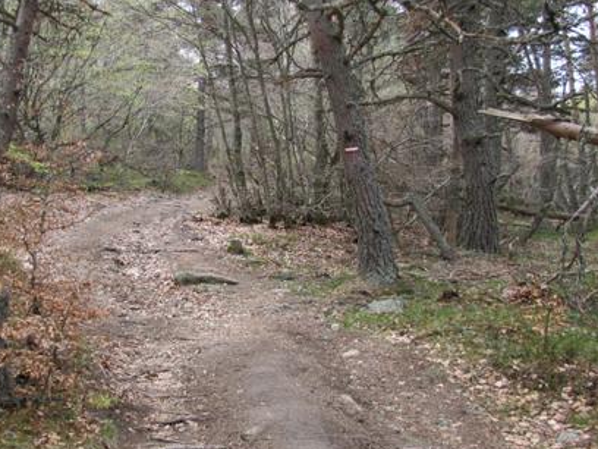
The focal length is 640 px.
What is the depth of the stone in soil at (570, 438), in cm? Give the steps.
Edge pixels: (556, 440), (588, 436)
Physical size ≈ 30.8 cm
Apparent size = √((588 - 556)² + (440 - 436)²) = 32 px
Depth = focal length × physical size / apparent size = 640 × 30.8 / 32 = 616.0 cm
